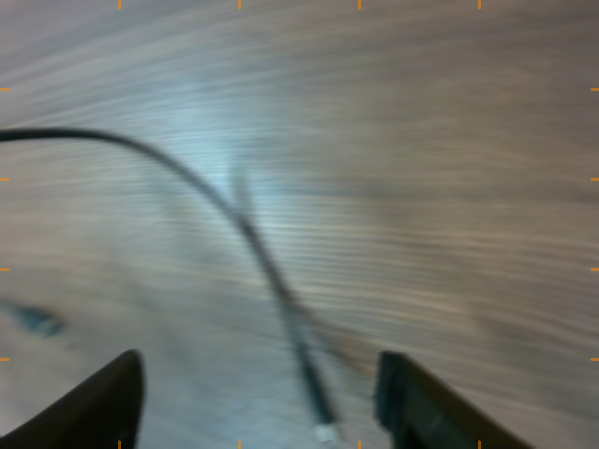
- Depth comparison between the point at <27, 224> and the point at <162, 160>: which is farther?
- the point at <27, 224>
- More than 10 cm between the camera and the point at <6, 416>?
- yes
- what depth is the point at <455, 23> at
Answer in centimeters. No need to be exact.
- 16 cm
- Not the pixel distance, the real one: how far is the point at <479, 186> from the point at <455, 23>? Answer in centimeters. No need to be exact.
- 6 cm
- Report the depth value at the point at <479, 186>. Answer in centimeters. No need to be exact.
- 16 cm
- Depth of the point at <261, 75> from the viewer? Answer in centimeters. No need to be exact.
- 20 cm
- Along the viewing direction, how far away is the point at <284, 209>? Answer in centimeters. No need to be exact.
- 19 cm
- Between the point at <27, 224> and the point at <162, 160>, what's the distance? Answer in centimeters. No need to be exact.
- 15 cm
